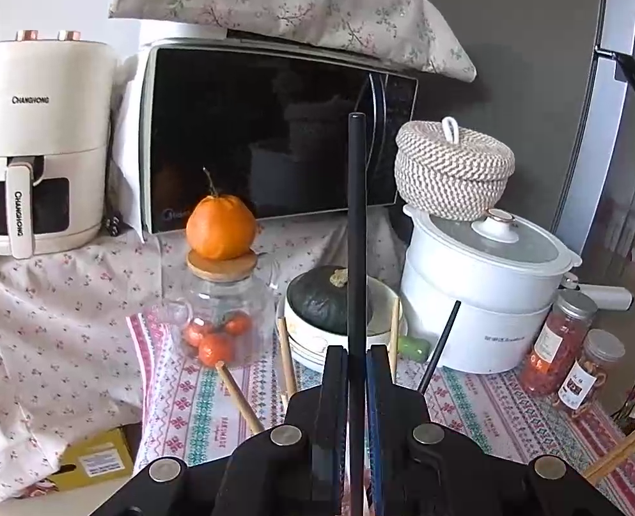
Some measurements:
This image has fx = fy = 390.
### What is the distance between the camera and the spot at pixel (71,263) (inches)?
19.1 inches

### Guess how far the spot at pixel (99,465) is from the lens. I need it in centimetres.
54.0 centimetres

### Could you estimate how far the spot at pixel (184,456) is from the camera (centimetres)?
34.1 centimetres

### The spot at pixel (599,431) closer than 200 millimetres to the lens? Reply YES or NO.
NO

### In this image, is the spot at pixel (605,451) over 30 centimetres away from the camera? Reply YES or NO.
YES

